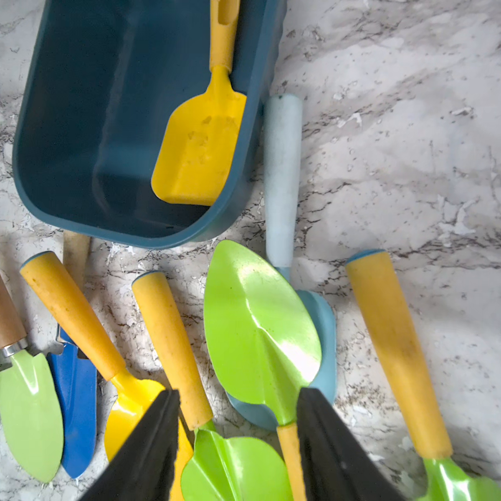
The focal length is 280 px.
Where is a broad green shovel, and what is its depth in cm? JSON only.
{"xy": [264, 347], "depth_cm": 18.5}
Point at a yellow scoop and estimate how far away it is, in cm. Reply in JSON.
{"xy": [197, 152], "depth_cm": 21.2}
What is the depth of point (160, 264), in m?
0.227
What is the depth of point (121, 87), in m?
0.247
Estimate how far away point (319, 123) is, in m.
0.199
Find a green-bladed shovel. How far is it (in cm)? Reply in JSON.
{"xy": [24, 390], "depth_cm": 24.6}
